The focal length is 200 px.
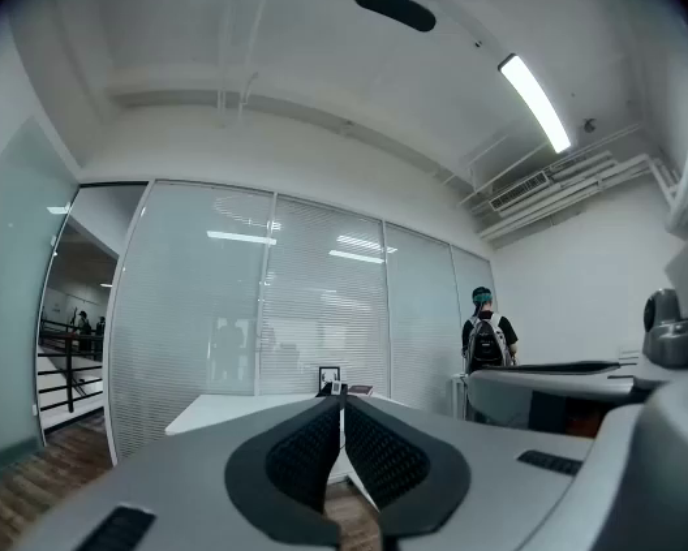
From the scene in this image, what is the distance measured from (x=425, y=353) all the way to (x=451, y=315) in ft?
2.070

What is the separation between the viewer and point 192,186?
4.699 feet

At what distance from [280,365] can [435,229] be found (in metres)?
2.415

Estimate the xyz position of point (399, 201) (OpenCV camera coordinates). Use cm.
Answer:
(68.1, -92.7, 235.0)

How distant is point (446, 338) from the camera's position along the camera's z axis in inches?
79.61

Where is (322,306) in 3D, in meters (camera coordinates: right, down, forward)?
(-0.175, 0.254, 1.573)

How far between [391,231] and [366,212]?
0.343 meters

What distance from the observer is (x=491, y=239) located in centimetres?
293.7

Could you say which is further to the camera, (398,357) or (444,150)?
(444,150)

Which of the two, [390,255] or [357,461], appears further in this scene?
[390,255]

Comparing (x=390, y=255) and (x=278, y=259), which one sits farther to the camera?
(x=390, y=255)

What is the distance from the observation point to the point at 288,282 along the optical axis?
152.5 centimetres

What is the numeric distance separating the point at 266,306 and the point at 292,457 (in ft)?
4.809

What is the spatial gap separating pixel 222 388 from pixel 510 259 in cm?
417.9

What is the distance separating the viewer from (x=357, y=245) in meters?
1.899

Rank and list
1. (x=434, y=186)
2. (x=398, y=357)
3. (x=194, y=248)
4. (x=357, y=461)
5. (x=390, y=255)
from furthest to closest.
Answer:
1. (x=434, y=186)
2. (x=390, y=255)
3. (x=398, y=357)
4. (x=194, y=248)
5. (x=357, y=461)

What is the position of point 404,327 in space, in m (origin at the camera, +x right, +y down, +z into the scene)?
(0.596, 0.503, 1.830)

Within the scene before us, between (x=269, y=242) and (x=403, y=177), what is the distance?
2035 mm

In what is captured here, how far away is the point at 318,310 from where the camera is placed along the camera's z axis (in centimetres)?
155.1

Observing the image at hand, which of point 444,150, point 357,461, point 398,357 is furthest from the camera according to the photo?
point 444,150

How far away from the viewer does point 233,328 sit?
1.255 metres

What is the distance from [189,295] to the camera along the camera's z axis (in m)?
1.198

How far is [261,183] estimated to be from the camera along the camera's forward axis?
169.0 centimetres
